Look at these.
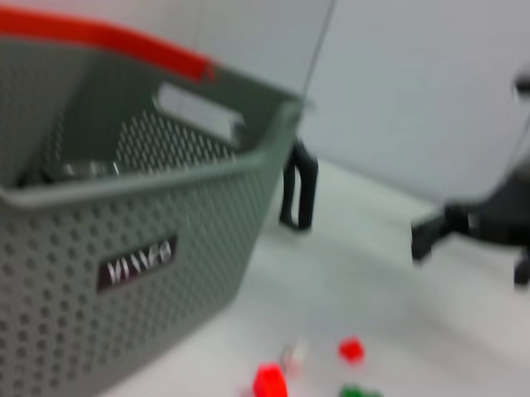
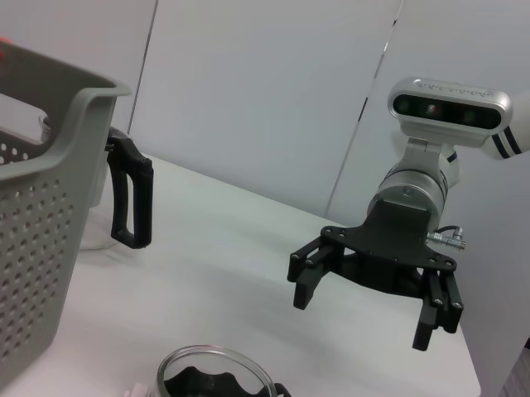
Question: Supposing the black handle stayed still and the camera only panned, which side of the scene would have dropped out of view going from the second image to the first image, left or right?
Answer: right

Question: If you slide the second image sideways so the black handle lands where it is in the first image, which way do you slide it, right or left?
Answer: right

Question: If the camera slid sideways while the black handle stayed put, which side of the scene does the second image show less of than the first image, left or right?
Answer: left

